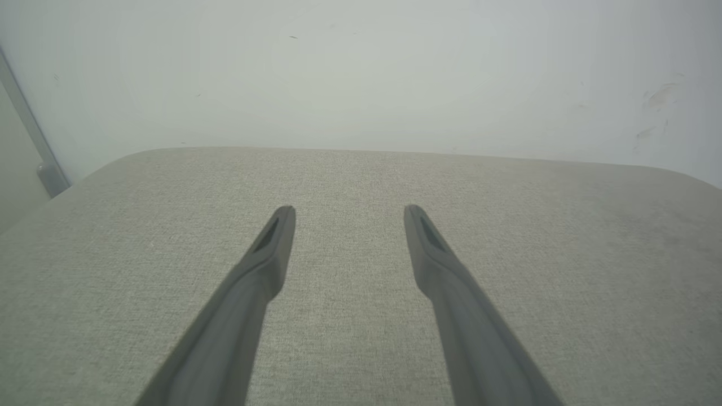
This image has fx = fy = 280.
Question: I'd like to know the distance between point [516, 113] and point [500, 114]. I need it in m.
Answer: About 0.039 m apart.

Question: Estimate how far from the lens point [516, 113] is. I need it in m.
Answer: Its depth is about 0.626 m.

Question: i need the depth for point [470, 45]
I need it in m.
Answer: About 0.550 m.

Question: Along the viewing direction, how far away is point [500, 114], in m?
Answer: The depth is 0.626 m.

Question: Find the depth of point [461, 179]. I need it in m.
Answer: 0.390 m.

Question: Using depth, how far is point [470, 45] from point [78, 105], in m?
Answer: Straight line: 0.870 m.

